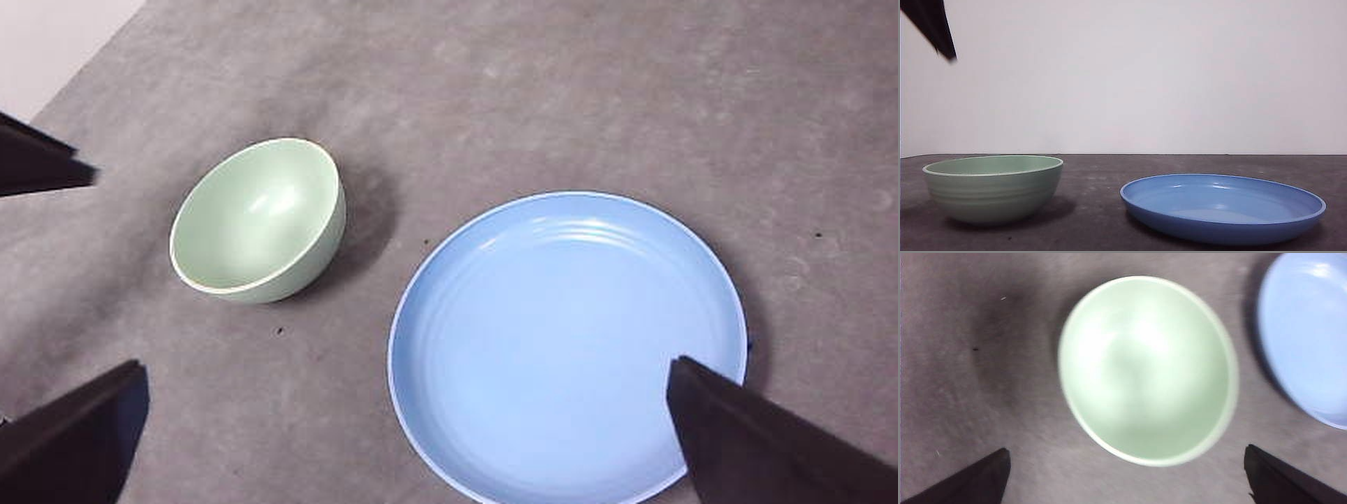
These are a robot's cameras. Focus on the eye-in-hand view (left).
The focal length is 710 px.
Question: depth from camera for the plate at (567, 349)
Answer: 41.6 cm

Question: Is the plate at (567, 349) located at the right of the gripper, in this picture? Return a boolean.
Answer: True

